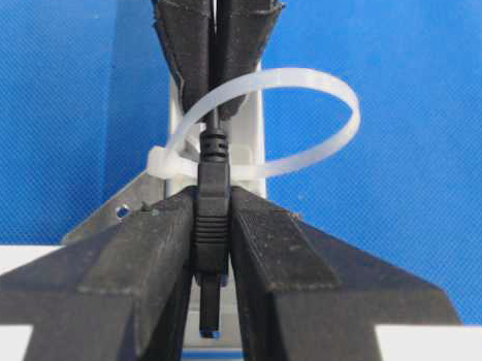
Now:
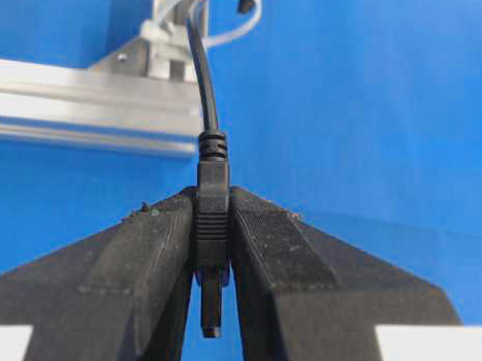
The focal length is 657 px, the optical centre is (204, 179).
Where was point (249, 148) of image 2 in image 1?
hidden
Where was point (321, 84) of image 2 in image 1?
[466, 199]
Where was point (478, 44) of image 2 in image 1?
out of view
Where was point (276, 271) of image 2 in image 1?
on the gripper
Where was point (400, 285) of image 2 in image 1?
on the gripper
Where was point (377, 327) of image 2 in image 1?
on the gripper
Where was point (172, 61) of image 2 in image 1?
hidden
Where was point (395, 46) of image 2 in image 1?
out of view
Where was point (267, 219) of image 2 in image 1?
on the gripper
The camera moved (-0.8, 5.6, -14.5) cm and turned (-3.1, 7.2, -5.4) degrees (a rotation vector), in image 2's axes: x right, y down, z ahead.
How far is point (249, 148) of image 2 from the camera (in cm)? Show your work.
In image 1: hidden, so can't triangulate
Estimated depth ≈ 35.3 cm
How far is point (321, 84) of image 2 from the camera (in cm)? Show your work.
In image 1: (466, 199)
Lens distortion: small
With the camera's turn undone = (466, 199) rotated by (3.1, -7.2, 5.4) degrees = (373, 183)
Shift in y = 183 - 84 = 99 px
Pixels from centre = 183 - 179 = 4 px
Depth = (focal length · move down - pixels from centre · move ahead) / shift = (657 · 5.6 - 4 · (-14.5)) / 99 = (3679.2 - (-58)) / 99 = 3737.2 / 99 = 37.7 cm
